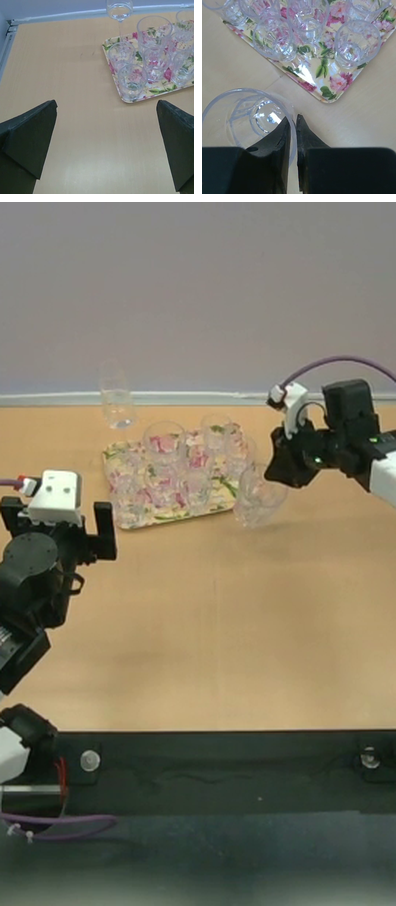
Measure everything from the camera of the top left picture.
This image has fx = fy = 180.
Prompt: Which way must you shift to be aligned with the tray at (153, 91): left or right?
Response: Right

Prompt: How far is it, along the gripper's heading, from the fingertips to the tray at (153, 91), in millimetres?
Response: Around 184 millimeters

